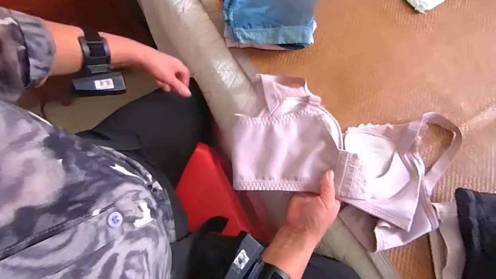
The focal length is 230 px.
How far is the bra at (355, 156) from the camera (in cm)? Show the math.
Opposite edges: (235, 114), (446, 168)
Real size: about 35.1 cm
Apparent size = sqrt((446 - 235)^2 + (168 - 114)^2) = 218 px
Depth = focal length * real size / apparent size = 230 * 35.1 / 218 = 37.0 cm
